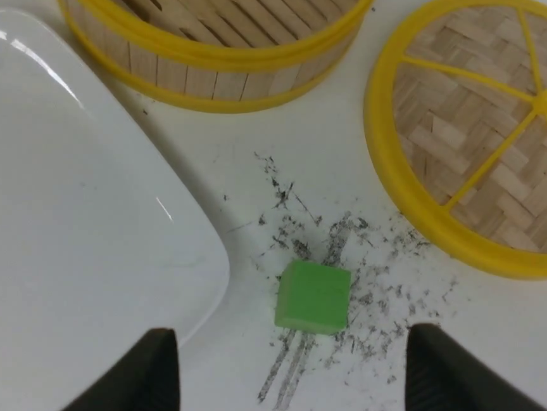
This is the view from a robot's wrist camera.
[request] From where this photo was taken, how far away is point (407,186)? Answer in cm. Just the number.
[reply] 38.4
[request] Give me the range from the camera to point (425,355). Answer in cm. Just the number.
[reply] 10.2
[request] I'm wondering how far point (413,254) is from point (407,186). Answer in cm. Just the number.
[reply] 4.6
[request] how far apart point (32,132) and point (458,103)
Answer in cm. Just the number.
[reply] 28.2
[request] Find the distance between point (32,132) and the camera. Answer in cm. Just the number.
[reply] 36.0
[request] Depth reading at point (413,254)? Answer in cm. Just the number.
[reply] 38.7
[request] What is the distance between the camera and point (458,103)? Answer in cm. Just the number.
[reply] 40.1
